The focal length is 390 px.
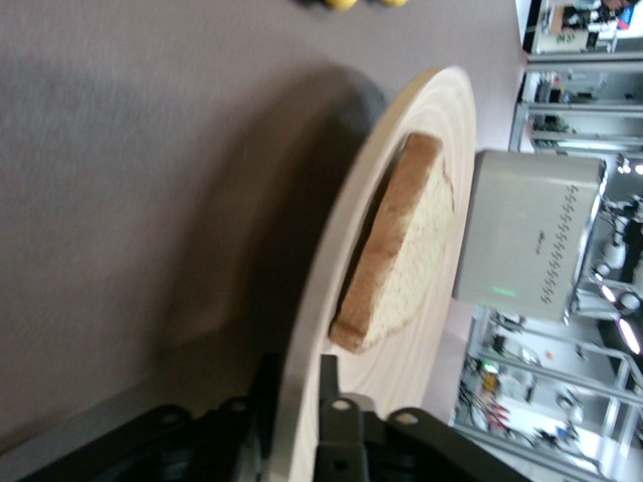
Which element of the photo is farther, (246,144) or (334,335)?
(334,335)

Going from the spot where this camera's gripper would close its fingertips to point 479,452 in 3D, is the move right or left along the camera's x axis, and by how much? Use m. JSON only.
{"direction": "right", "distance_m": 0.049}

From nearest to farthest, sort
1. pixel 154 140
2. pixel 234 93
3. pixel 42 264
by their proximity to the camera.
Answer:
pixel 42 264, pixel 154 140, pixel 234 93

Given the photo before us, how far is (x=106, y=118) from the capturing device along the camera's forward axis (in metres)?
0.100

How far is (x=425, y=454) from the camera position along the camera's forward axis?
0.097 metres

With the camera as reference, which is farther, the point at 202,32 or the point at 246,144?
the point at 246,144

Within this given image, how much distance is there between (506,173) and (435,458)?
0.526 m

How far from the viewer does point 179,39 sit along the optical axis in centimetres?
11.4

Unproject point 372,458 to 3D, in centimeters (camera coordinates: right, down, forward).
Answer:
(1.3, 5.9, 10.8)

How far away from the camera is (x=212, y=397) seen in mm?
159

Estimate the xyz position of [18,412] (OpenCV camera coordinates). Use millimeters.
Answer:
(-75, 41, 95)

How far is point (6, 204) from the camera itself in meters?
0.084

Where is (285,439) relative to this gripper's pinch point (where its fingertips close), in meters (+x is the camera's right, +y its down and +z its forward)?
(-0.002, -0.003, -0.046)

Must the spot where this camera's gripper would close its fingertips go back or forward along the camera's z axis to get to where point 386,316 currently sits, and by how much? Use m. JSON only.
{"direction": "forward", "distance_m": 0.024}

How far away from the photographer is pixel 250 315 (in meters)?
0.172

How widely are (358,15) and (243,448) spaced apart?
0.682ft

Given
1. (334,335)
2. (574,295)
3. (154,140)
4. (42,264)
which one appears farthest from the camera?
(574,295)

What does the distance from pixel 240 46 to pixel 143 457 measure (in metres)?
0.131

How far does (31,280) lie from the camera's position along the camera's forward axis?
0.299 feet

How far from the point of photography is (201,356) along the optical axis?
0.488ft

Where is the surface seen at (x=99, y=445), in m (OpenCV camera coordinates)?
(-0.058, 0.052, 0.100)

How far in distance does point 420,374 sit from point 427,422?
0.244m

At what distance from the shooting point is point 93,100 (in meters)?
0.096

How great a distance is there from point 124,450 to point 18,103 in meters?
0.085

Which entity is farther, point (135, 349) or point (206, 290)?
point (206, 290)

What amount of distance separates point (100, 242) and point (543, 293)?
576 mm

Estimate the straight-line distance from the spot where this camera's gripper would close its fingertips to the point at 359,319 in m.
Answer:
0.039
